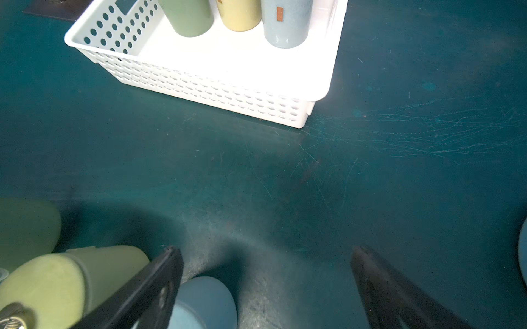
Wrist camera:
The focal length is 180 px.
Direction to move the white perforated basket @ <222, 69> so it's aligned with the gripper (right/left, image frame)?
right

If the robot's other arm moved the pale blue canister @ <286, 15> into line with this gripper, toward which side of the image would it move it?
left

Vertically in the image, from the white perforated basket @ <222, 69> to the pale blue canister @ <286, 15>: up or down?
up

